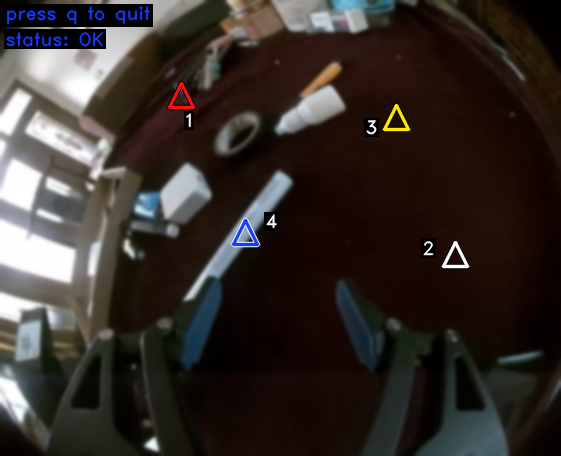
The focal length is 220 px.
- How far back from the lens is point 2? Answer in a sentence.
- In this image, the depth of point 2 is roughly 10.6cm.
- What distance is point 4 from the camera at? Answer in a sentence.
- In camera coordinates, point 4 has a depth of 16.4cm.
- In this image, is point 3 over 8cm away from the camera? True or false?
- True.
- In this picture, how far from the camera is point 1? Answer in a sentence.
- The camera sees point 1 at a depth of 33.8cm.
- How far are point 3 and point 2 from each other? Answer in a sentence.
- The segment joining point 3 and point 2 has a length of 12.0cm.
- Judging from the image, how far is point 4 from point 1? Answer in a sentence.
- Between point 4 and point 1, the distance is 36.1cm.
